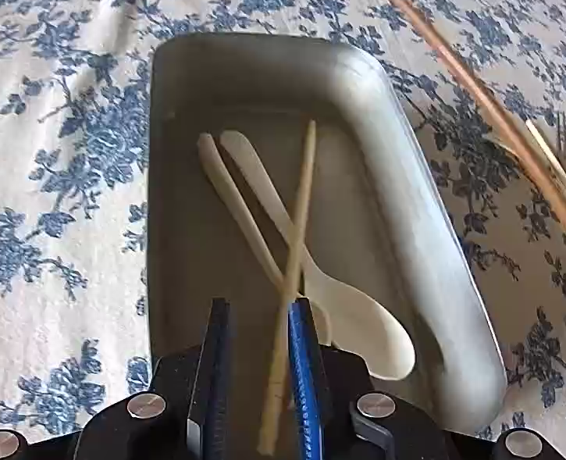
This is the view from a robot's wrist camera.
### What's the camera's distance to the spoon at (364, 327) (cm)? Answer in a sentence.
The distance between the lens and the spoon at (364, 327) is 20.2 centimeters.

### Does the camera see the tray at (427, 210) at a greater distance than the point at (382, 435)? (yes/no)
Yes.

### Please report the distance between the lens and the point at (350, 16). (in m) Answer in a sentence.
The point at (350, 16) is at a depth of 0.373 meters.

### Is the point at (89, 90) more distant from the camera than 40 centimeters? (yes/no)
No.

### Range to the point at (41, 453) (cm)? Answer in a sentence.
The point at (41, 453) is at a depth of 7.2 centimeters.

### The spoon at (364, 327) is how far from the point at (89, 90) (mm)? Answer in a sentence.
The distance separating the point at (89, 90) and the spoon at (364, 327) is roughly 209 millimeters.

